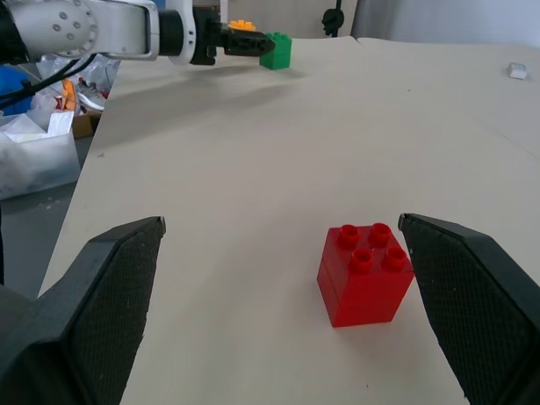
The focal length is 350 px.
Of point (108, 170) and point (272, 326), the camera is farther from point (108, 170).
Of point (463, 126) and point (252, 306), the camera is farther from point (463, 126).
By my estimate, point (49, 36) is twenty-nine centimetres from the camera.
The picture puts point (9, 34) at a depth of twenty-eight centimetres.
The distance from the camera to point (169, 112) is thirty-five centimetres.
